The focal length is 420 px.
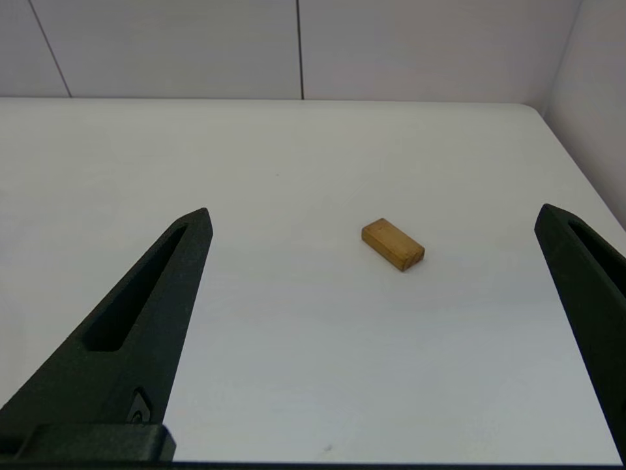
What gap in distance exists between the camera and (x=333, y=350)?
1.052ft

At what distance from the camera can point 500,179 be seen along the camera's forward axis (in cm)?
50.0

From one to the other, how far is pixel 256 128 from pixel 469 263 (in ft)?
1.248

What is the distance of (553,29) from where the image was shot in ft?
1.880

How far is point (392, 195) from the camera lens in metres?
0.480

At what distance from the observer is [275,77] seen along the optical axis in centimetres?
65.0

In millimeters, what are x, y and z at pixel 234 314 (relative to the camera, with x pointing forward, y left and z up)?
(353, 65, -66)

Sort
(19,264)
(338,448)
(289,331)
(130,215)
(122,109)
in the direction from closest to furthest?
(338,448) < (289,331) < (19,264) < (130,215) < (122,109)

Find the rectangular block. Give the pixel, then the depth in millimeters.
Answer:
(393, 245), 390 millimeters

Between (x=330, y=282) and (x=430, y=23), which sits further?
(x=430, y=23)

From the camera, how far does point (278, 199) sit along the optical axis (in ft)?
1.578

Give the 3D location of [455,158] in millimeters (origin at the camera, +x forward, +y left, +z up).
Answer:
(539, -186, 99)

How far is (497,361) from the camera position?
0.305 metres

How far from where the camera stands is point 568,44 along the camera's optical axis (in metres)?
0.577

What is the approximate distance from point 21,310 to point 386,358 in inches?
12.11

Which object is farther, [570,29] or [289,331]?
[570,29]

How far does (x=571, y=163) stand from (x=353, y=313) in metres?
0.382

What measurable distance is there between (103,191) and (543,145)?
0.570 metres
